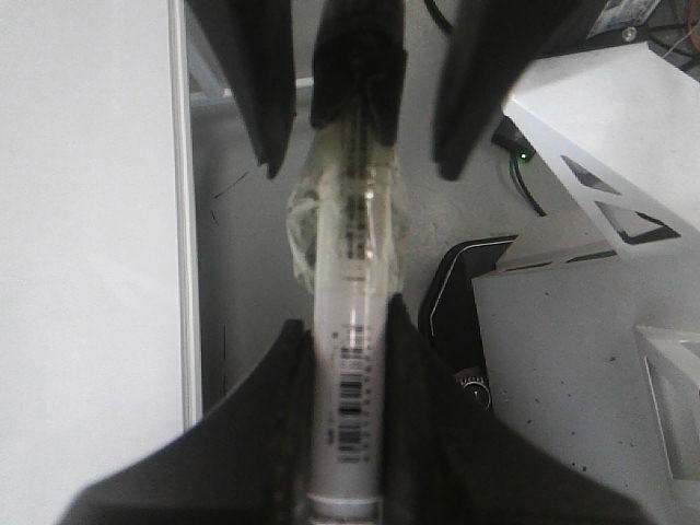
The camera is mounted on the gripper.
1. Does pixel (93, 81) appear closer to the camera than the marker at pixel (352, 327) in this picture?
No
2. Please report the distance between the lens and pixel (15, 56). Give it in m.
0.357 m
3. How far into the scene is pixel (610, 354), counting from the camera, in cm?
55.0 cm
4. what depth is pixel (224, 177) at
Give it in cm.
117.8 cm
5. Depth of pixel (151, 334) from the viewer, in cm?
39.9 cm
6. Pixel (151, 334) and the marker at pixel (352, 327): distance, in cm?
33.2 cm
